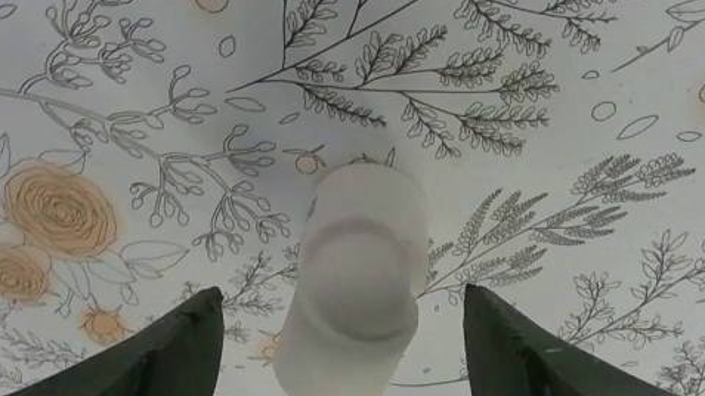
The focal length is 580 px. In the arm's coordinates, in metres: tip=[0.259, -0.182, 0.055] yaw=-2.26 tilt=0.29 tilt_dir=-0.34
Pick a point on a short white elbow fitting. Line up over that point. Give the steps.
Short white elbow fitting: at (349, 288)
Going straight down, the gripper lands at: (342, 299)
Error right in the image ≈ 0.001 m
Error up in the image ≈ 0.005 m
Image right, in the arm's axes = (cos(yaw), sin(yaw)) = (cos(-2.26), sin(-2.26)) = (-0.636, -0.772)
Image up, in the arm's axes = (-sin(yaw), cos(yaw)) = (0.772, -0.636)
Move = error right × image right + error up × image up = 0.001 × (-0.636, -0.772) + 0.005 × (0.772, -0.636) = (0.003, -0.004) m
Target = tip + move = (0.259, -0.182) + (0.003, -0.004) = (0.262, -0.186) m
Length of the move = √(0.003² + (-0.004)²) = 0.005 m
Lined up before moving (within 0.02 m)? 0.005 < 0.02, so yes
